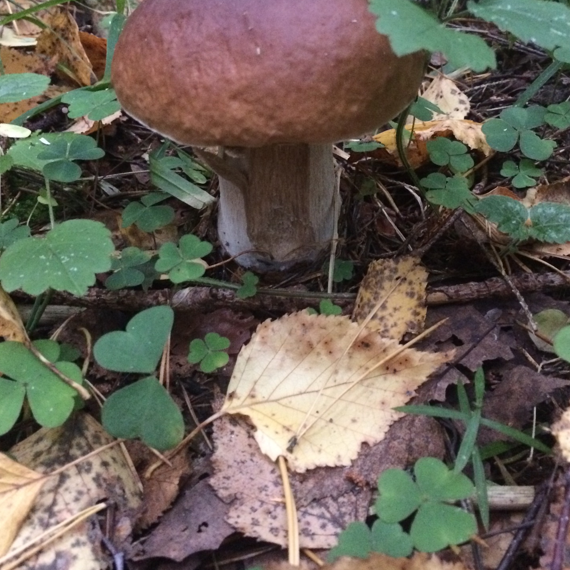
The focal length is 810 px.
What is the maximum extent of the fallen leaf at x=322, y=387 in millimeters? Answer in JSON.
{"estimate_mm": 60}
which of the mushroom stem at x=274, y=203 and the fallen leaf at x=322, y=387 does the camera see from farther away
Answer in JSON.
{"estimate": "mushroom stem"}
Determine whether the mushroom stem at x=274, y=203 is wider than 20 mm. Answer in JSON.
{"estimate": true}
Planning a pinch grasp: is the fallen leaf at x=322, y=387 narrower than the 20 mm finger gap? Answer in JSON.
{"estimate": false}
